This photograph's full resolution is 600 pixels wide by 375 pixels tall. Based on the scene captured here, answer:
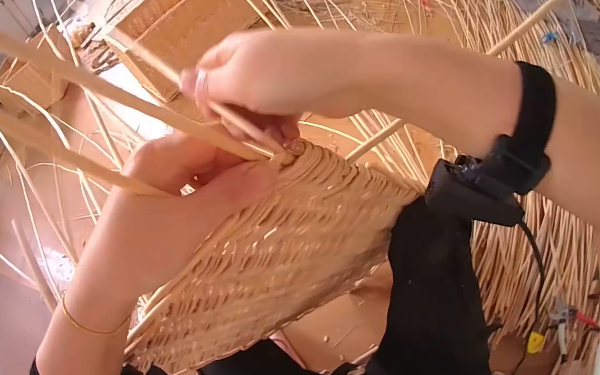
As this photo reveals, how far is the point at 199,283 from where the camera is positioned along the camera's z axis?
0.241 meters

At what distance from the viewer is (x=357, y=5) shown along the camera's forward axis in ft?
5.027

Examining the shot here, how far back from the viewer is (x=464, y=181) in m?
0.203

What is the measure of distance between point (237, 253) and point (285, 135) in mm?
96

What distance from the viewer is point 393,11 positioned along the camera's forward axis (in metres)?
1.453

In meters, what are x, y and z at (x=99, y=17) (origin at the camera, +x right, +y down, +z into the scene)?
(-1.916, -1.603, 2.571)

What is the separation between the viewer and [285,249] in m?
0.305

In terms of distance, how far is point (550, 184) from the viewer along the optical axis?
0.158m

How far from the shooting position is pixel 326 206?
0.956 feet

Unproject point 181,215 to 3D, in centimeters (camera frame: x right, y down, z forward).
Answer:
(-5.5, 1.4, 15.5)

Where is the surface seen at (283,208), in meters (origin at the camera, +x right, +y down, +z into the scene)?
(-0.012, 0.015, 0.241)

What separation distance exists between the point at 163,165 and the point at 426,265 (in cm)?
40.3

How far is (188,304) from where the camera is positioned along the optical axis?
25.3 centimetres

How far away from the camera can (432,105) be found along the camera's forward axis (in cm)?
17.1
